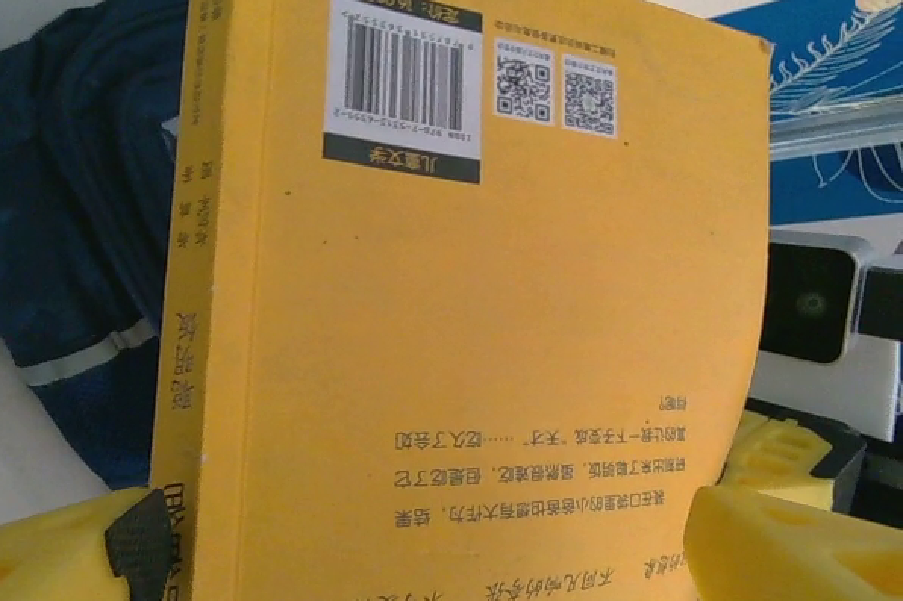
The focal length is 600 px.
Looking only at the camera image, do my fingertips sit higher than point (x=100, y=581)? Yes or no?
Yes.
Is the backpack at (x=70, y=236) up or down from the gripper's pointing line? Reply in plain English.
Shift down.
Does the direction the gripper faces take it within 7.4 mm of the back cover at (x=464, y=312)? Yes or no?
no
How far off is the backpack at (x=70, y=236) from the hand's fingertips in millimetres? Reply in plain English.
Estimated at 237 mm.
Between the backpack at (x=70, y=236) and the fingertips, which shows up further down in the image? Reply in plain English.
In the image, the fingertips appear further down.
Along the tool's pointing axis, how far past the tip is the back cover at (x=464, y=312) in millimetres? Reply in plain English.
36 mm along the approach axis.
